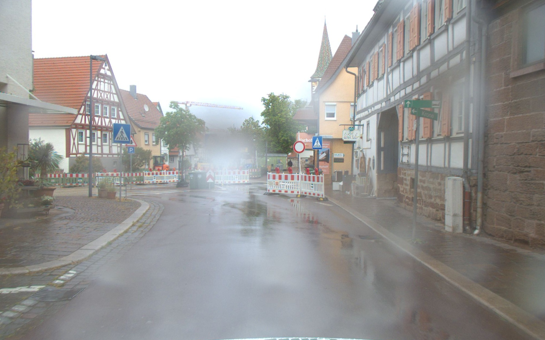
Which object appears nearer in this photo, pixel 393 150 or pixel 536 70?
pixel 536 70

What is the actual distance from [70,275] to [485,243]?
7414mm

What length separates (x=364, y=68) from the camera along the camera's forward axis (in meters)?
23.6

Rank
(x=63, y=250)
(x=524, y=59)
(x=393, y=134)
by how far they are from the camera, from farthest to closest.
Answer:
(x=393, y=134) > (x=524, y=59) > (x=63, y=250)

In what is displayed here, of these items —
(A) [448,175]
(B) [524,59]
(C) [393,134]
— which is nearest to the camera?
(B) [524,59]

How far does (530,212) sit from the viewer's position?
27.6 ft

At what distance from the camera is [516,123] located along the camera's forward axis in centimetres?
885

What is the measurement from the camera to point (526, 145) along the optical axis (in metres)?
8.52

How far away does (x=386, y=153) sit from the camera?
66.1 ft

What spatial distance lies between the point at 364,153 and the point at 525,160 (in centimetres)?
1498

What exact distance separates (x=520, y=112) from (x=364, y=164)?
48.1 feet

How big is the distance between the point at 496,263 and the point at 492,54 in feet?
15.4

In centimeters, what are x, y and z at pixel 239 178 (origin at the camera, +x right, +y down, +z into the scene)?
(-256, 61, 3538)

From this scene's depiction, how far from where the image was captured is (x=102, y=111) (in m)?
46.7

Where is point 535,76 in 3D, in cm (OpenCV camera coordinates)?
(477, -163, 833)

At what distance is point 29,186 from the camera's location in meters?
11.4

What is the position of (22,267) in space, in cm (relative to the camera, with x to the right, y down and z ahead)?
(-351, 132, 653)

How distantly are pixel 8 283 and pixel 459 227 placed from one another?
852 centimetres

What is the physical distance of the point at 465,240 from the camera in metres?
10.1

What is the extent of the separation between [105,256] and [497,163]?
777 centimetres

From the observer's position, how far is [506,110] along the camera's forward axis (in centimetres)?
925

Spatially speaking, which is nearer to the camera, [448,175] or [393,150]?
[448,175]

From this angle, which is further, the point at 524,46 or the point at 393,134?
the point at 393,134
